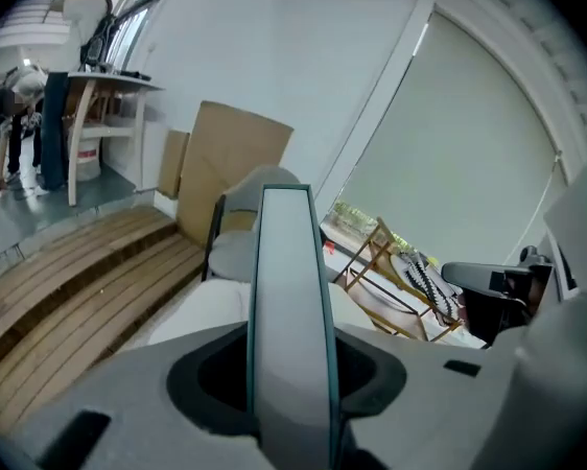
Is it point column 279, row 151 or point column 428, row 241 that's closer to the camera?

point column 279, row 151

Point column 183, row 137: more than 34 cm from the lens or not?

yes

So how far away from us is point column 173, row 334 in this picture in cm? Digits only.

35.8

distance from camera to point column 426, row 311 in cm? Digits only.

89.2

How far does point column 429, row 265 lie from the point of view of this shot in cm? Digits only.

62.8

Please report the distance between the lens and point column 248, row 140. Use cm. Digits only.

77.1

